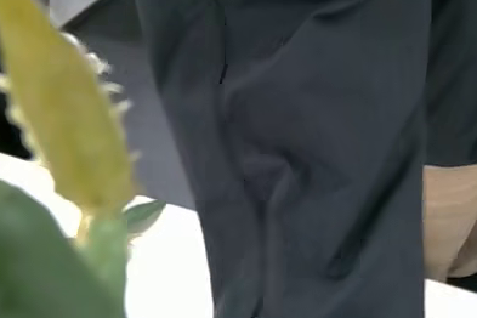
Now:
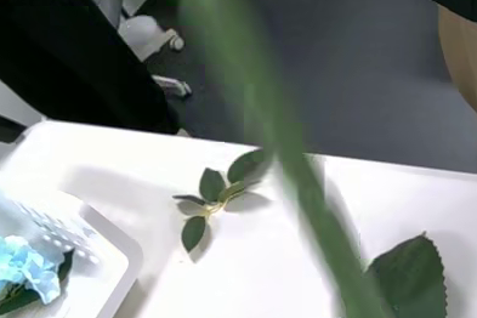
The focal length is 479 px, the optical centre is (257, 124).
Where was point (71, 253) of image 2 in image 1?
out of view
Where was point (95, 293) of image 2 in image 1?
out of view
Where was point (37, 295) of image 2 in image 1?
out of view
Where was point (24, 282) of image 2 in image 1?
out of view
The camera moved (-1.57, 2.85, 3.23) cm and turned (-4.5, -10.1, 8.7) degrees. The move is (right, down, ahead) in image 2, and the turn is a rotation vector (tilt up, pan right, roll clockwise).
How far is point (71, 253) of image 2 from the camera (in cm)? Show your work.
Match in image 1: out of view, so can't triangulate
Depth by eye ≈ 58.2 cm
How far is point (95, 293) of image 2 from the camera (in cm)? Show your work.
Match in image 1: out of view, so can't triangulate
Depth by eye ≈ 52.9 cm
